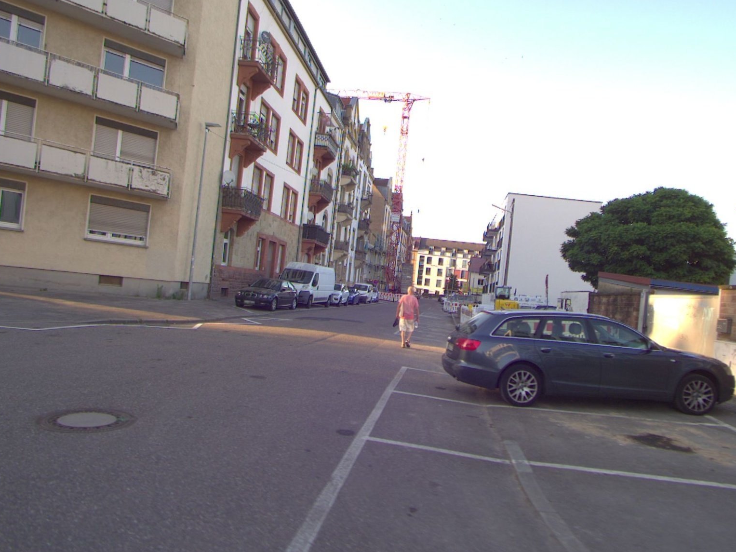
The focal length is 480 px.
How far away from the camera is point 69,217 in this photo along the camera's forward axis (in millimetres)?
18262

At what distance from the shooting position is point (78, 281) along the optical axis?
18537mm

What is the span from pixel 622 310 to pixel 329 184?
31665 mm

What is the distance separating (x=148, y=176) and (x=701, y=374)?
1833 centimetres

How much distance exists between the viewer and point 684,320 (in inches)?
482

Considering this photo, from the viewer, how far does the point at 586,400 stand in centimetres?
774

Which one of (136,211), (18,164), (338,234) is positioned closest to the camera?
(18,164)

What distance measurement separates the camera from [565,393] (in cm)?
701

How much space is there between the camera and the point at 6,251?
17134 mm

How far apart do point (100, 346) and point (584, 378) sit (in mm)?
8001

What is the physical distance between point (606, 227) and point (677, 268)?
10.9 feet

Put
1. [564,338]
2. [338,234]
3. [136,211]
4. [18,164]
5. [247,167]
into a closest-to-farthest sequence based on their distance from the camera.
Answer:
[564,338] < [18,164] < [136,211] < [247,167] < [338,234]

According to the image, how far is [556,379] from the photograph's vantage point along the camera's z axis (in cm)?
702

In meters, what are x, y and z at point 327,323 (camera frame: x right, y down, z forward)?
(-1.52, 1.73, 18.02)

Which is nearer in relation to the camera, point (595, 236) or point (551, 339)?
point (551, 339)

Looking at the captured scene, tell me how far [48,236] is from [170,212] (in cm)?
414

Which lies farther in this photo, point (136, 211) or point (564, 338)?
point (136, 211)

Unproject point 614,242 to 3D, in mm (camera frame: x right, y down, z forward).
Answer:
(10494, -1364, 19536)

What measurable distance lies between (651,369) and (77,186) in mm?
19287

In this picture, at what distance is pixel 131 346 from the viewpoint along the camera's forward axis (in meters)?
8.84

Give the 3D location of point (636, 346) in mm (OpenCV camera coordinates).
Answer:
(4418, 1116, 7472)

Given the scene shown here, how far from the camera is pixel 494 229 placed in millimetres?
69263

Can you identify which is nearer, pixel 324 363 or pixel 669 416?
pixel 669 416
